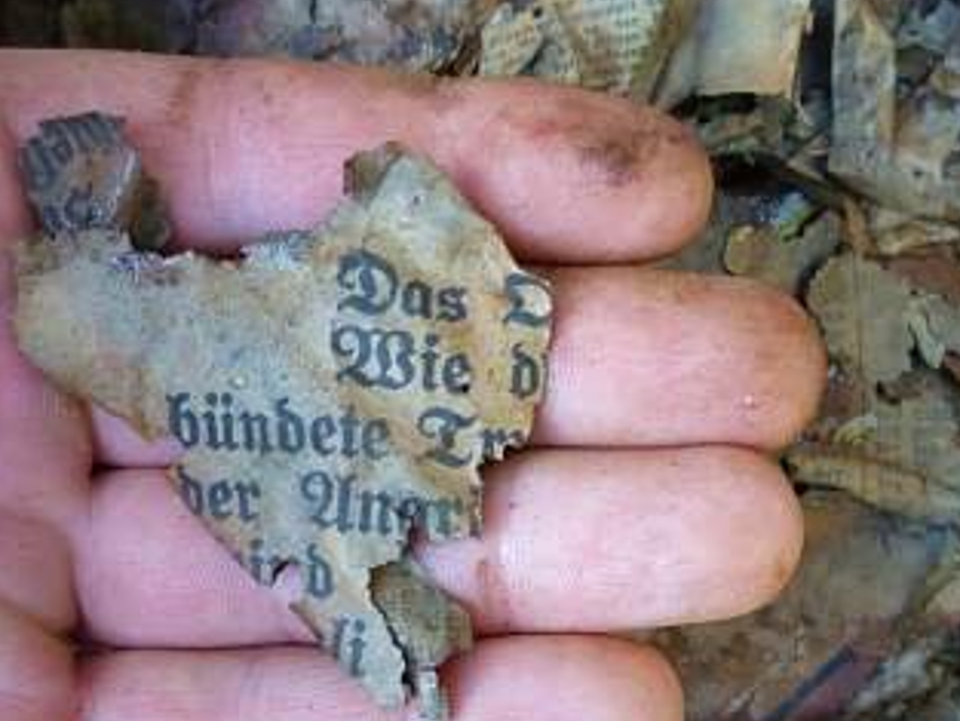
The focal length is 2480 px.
Seen from the camera, the torn paper fragment at (305,381) lies at a depth of 26 centimetres.
